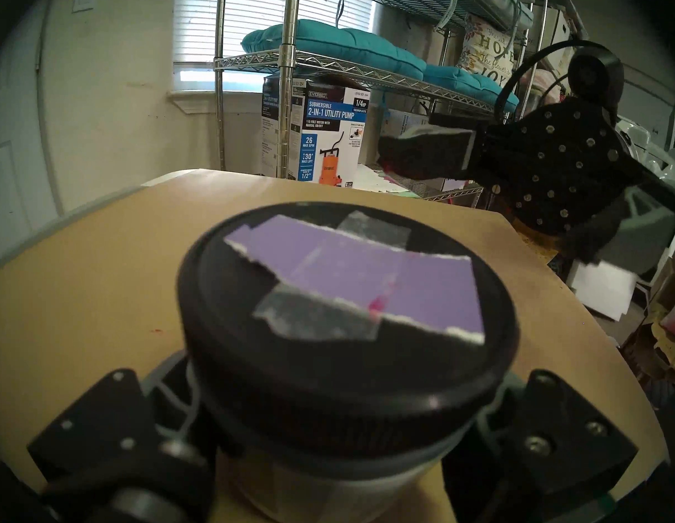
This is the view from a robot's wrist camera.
From the camera, how far is the spot at <130, 216>?
Answer: From the lens, the spot at <130, 216> is about 23.0cm away.
the spot at <154, 307> or the spot at <440, 505> nearer to camera
Answer: Weighing the spot at <154, 307> against the spot at <440, 505> for camera distance, the nearer is the spot at <440, 505>.
Can you measure the spot at <227, 483> to the spot at <130, 216>?
Answer: The spot at <227, 483> and the spot at <130, 216> are 24.6cm apart.
i need the depth for the spot at <227, 483>
Answer: In this image, the depth of the spot at <227, 483> is roughly 8.0cm.
camera to the spot at <144, 356> distance pls
Answer: The photo places the spot at <144, 356> at a depth of 11.6cm.
distance camera the spot at <534, 326>
Answer: In camera coordinates, the spot at <534, 326> has a depth of 17.4cm.
Tell me the distance from the viewpoint to the spot at <332, 156>.
Answer: From the lens, the spot at <332, 156> is about 70.4cm away.
